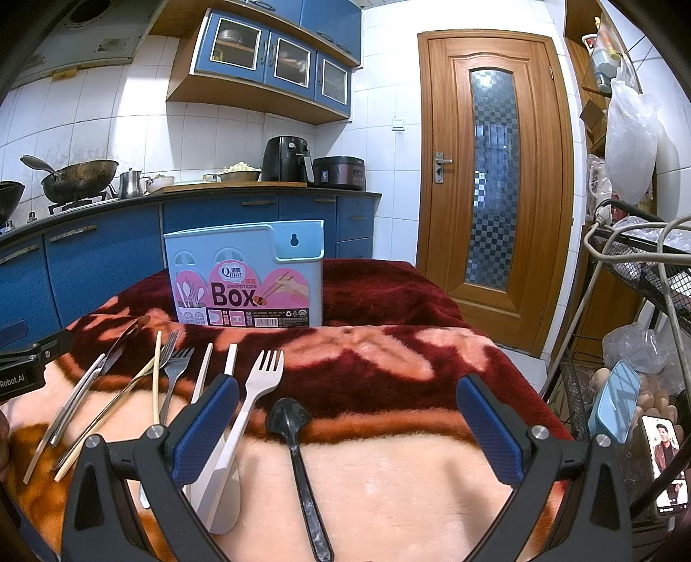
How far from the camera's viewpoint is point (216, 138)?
107.8 cm

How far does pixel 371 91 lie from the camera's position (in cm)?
131.0

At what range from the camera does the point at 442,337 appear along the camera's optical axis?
25.5 centimetres

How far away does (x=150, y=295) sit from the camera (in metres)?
0.354

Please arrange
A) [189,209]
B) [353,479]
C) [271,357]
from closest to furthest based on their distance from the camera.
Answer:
[353,479]
[271,357]
[189,209]

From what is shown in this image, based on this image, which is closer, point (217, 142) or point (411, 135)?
point (217, 142)

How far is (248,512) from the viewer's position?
0.090 meters

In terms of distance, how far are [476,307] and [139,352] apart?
4.975ft

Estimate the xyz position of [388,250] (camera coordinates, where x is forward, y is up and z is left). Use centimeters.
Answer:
(161.2, 30.8, -26.2)

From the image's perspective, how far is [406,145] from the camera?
1.334 metres

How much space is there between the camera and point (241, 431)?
0.129m

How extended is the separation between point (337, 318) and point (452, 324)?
5.67 inches

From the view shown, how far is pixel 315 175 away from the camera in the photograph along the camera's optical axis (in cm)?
140.8

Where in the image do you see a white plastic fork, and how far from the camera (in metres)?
[255,397], 0.159 metres

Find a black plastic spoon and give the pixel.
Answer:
(296, 457)

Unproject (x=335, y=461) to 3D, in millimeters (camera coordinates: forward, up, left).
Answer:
(126, -88, 6)

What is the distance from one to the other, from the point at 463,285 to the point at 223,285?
4.577 ft

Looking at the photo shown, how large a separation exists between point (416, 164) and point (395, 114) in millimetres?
359

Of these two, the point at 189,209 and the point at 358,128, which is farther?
the point at 358,128
